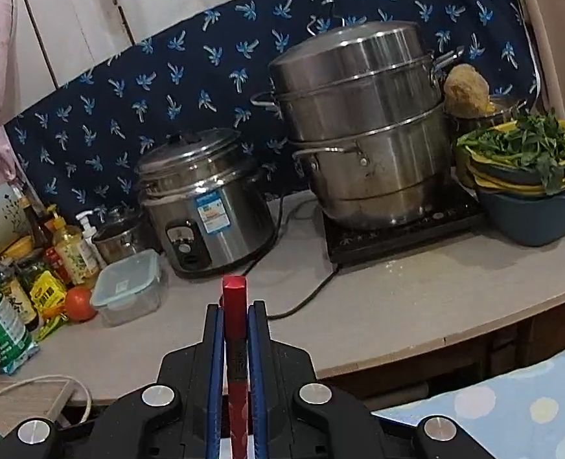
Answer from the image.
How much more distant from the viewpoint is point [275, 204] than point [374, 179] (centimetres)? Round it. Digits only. 45
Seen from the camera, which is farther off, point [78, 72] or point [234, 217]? point [78, 72]
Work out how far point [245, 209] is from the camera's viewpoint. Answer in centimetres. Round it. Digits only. 78
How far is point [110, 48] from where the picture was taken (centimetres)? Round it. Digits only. 98
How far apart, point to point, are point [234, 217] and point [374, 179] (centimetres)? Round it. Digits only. 29
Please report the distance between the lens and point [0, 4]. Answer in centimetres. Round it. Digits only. 83
